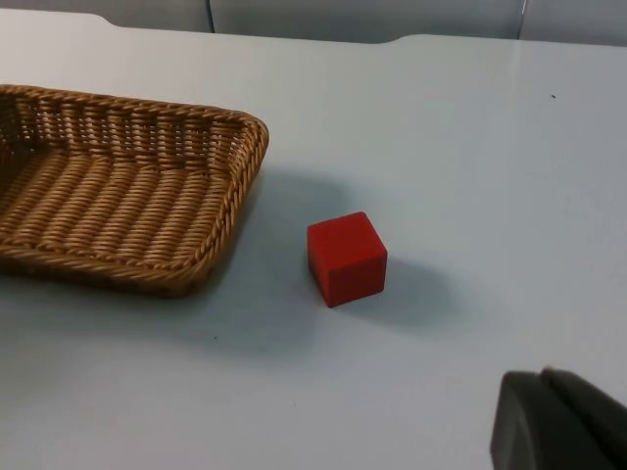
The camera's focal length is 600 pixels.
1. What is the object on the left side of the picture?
It is a brown basket.
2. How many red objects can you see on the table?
There is one red object on the table.
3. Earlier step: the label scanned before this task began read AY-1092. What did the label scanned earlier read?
The label scanned earlier read AY-1092.
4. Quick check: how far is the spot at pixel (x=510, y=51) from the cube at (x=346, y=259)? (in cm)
42.3
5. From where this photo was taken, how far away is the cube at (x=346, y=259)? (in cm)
44.6
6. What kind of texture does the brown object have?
It has a woven, wicker-like texture.
